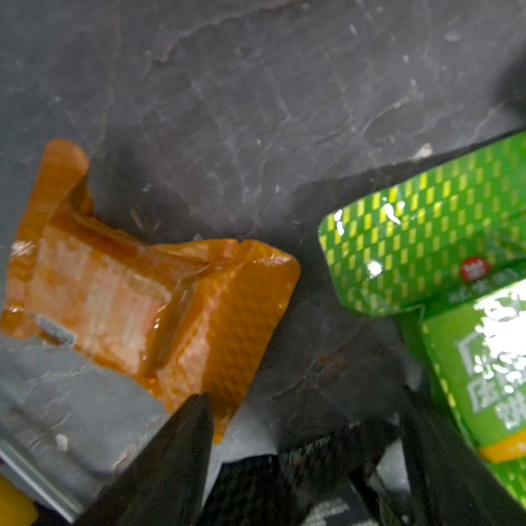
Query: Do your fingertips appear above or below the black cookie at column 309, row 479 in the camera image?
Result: above
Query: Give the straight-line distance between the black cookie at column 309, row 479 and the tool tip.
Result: roughly 0.8 inches
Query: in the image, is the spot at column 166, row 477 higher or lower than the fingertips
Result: lower
